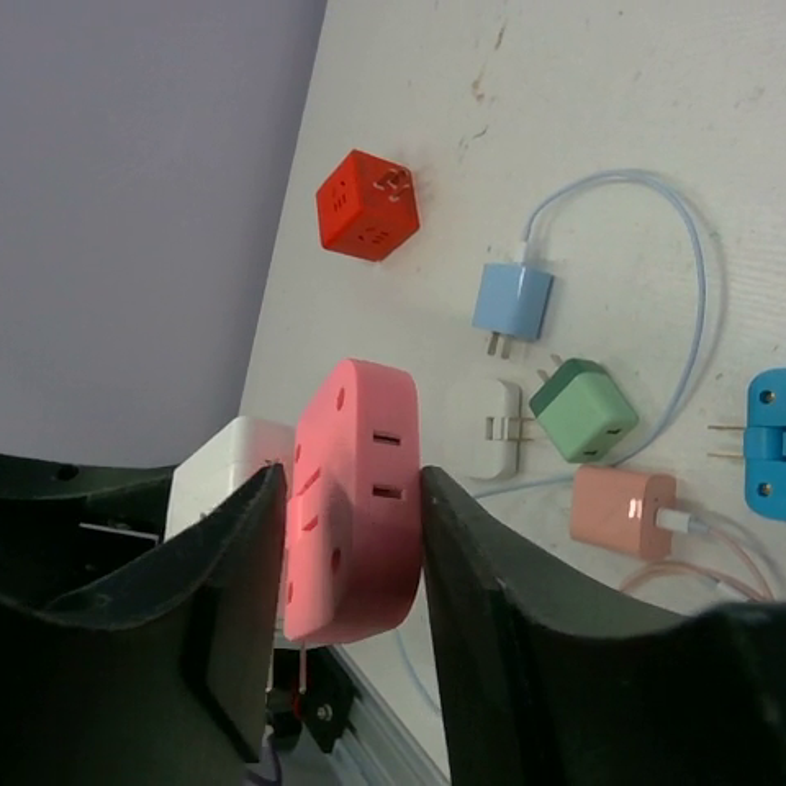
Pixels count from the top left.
<question>If the camera may only move in a straight line, which of the teal plug near (582, 410) or the pink plug near (352, 519) is the shorter trip to bump?</question>
<answer>The pink plug.</answer>
<question>If a reach ended at the pink plug near (352, 519) instead of the teal plug near (582, 410), which way must the arm go to fix it, left or right?</question>
<answer>Right.</answer>
<question>Measured horizontally, which is nearer the left border of the photo: the teal plug near (582, 410) or the pink plug near (352, 519)?</question>
<answer>The pink plug.</answer>
<question>Were the two exactly the same model, which would appear tinier in this gripper's view, the pink plug near (352, 519) or the teal plug near (582, 410)?</question>
<answer>The teal plug.</answer>
